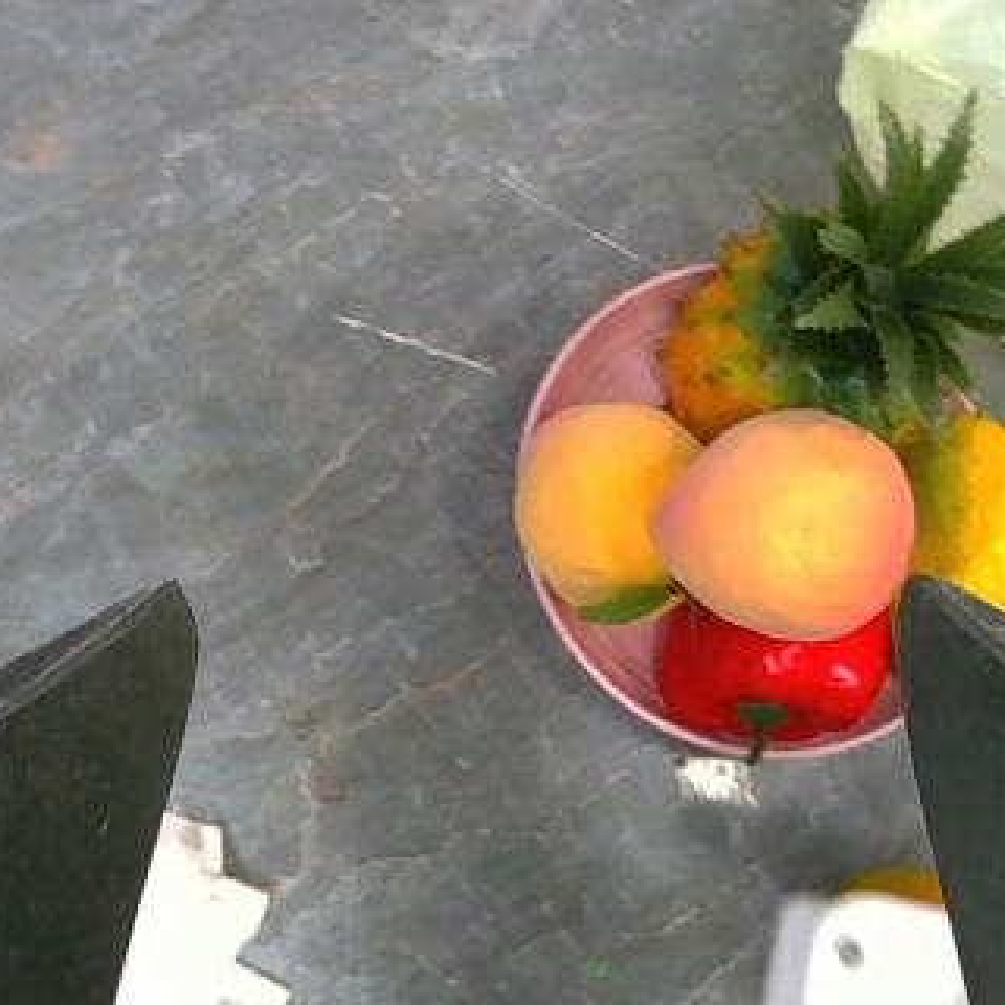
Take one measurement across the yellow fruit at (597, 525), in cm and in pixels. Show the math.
Real size ~ 7.0 cm
Endpoints: (584, 606), (617, 408)
Size in the image = sqrt((617 - 584)**2 + (606 - 408)**2) = 201 px
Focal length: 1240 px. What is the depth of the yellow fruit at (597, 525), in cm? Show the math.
Depth = focal length * real size / size in the image = 1240 * 7.0 / 201 = 43.2 cm
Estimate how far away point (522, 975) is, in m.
0.452
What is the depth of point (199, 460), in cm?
47.6
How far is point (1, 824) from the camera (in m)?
0.097
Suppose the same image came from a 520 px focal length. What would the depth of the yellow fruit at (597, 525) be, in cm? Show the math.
Depth = focal length * real size / size in the image = 520 * 7.0 / 201 = 18.1 cm
